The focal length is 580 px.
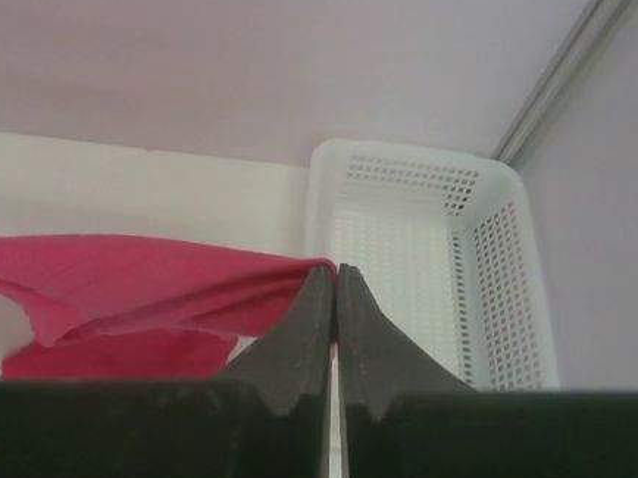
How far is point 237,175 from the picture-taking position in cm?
78.3

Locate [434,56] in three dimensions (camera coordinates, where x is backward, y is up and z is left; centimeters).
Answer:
(-60.4, 19.5, -12.4)

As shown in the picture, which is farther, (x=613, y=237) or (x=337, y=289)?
(x=613, y=237)

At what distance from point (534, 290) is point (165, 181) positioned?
1.575ft

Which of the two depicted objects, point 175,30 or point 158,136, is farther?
point 158,136

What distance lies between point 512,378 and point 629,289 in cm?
18.6

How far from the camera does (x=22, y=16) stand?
1.903 ft

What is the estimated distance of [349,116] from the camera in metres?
0.690

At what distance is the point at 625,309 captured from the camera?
497 millimetres

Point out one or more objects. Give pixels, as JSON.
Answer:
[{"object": "shirt", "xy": [116, 283]}]

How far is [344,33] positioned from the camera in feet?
1.908

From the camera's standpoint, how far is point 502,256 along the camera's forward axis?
70.1 cm

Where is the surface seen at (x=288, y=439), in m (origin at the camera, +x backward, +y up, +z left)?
(-0.047, -0.016, 0.002)

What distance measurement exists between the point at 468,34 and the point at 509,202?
0.225m

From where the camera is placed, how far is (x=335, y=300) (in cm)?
12.2

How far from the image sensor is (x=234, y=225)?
2.434 ft

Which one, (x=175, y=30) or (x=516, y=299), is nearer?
(x=175, y=30)

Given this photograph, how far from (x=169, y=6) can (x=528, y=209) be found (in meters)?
0.466
